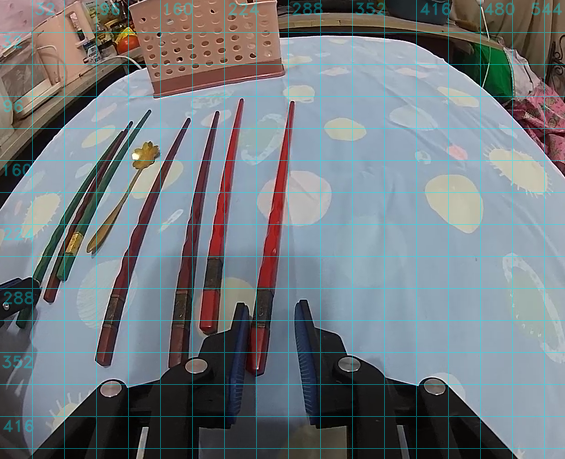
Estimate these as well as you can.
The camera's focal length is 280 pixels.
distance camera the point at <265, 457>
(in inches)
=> approx. 3.3 inches
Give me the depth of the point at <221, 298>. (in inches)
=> approx. 5.3 inches
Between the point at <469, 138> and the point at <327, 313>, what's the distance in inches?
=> approx. 8.2 inches
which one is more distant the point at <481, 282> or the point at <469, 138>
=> the point at <469, 138>
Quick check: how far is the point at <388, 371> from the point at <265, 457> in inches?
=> approx. 2.4 inches
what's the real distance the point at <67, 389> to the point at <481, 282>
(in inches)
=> approx. 9.2 inches
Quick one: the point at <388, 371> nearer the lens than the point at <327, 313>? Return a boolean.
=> true
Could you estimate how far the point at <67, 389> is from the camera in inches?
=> approx. 4.0 inches
